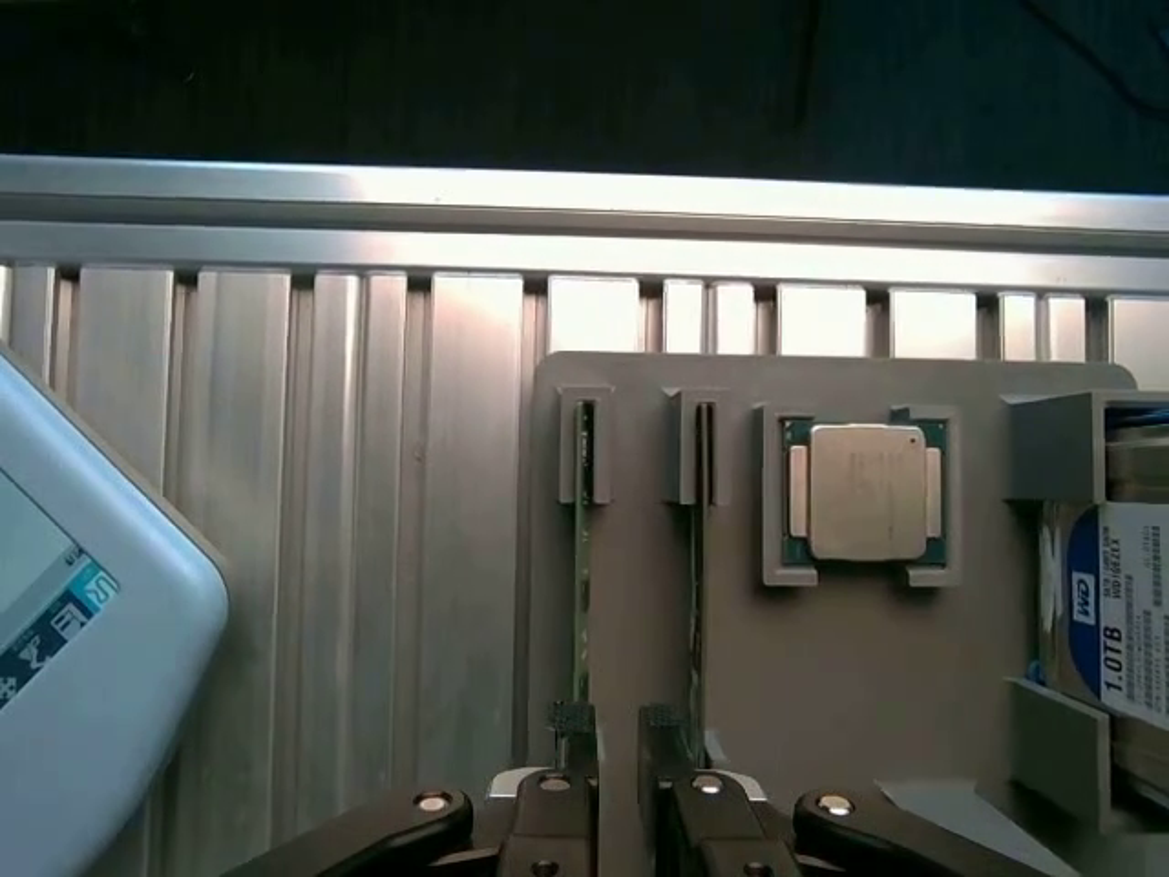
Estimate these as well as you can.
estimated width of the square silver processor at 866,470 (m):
0.038
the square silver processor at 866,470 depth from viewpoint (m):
0.226
